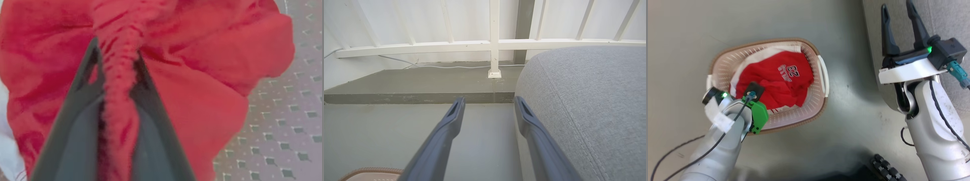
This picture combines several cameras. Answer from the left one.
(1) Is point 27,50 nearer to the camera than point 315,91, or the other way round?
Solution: point 27,50
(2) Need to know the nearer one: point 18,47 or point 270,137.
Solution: point 18,47
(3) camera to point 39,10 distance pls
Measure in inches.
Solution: 6.0 in
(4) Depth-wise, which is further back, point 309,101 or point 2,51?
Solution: point 309,101
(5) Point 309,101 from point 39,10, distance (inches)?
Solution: 6.6 in
